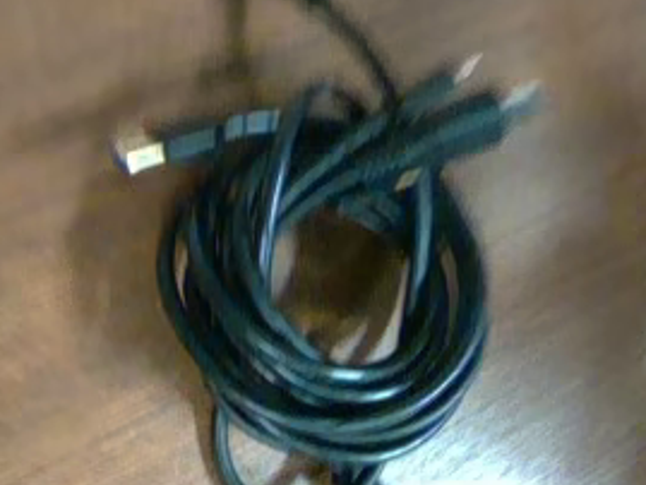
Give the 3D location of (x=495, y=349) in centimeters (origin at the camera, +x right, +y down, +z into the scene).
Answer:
(6.2, 4.0, 30.5)

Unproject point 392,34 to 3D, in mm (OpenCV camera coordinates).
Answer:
(24, -75, 297)

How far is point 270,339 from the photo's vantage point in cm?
22.1

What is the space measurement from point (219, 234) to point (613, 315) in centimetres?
17.9

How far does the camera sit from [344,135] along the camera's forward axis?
235 millimetres

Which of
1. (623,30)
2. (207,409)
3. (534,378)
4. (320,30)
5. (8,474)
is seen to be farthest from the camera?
(623,30)

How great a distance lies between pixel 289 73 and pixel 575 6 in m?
0.131

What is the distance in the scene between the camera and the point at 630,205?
0.341m

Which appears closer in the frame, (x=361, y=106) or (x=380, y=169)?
(x=380, y=169)

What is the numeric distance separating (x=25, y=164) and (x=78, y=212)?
0.072ft

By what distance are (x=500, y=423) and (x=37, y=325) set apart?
0.574 ft

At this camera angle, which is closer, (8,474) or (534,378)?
(8,474)

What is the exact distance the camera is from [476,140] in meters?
0.244

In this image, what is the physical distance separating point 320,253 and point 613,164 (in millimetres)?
136

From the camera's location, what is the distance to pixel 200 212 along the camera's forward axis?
23.3 cm

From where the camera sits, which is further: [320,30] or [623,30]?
[623,30]

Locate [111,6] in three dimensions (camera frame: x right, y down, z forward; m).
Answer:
(-0.069, -0.077, 0.249)

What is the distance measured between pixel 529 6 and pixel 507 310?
0.119 metres

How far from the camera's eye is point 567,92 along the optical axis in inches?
13.06

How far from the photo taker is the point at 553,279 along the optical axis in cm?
32.0

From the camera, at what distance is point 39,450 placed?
0.225 m

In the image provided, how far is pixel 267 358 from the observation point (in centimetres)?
22.1

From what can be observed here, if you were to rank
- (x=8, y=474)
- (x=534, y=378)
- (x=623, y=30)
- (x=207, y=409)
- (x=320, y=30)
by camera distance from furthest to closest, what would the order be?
(x=623, y=30)
(x=534, y=378)
(x=320, y=30)
(x=207, y=409)
(x=8, y=474)
